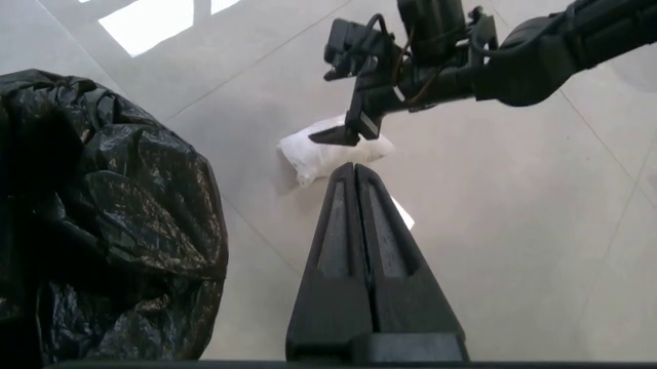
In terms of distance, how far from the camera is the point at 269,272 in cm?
56.9

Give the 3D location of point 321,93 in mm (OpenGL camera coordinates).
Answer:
(-7, 174, -635)

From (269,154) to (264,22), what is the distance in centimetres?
25.0

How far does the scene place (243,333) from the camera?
53.0 centimetres

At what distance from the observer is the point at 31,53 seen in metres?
0.49

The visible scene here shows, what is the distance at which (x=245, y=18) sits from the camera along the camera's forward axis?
2.004ft

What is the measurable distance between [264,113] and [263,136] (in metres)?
0.04

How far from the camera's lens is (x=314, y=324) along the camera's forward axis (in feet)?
0.23

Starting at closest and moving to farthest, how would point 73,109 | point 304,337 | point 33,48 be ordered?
1. point 304,337
2. point 73,109
3. point 33,48

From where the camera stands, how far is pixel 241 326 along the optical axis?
1.744 feet

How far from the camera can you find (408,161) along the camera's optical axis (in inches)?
26.40

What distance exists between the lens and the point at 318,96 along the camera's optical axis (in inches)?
24.95

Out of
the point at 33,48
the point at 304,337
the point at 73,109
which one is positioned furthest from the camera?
the point at 33,48

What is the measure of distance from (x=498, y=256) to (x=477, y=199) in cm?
12.5

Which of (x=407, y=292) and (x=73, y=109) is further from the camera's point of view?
(x=73, y=109)

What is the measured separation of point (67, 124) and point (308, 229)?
16.55 inches

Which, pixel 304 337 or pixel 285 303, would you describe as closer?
pixel 304 337

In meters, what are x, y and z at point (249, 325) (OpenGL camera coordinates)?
(-0.121, -0.225, -0.534)

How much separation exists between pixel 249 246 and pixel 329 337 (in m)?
0.52

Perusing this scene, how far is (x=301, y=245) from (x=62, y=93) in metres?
0.43

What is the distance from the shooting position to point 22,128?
0.718ft

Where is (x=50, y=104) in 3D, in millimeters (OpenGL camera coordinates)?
(-184, 55, -222)

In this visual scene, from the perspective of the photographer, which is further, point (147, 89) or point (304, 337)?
point (147, 89)
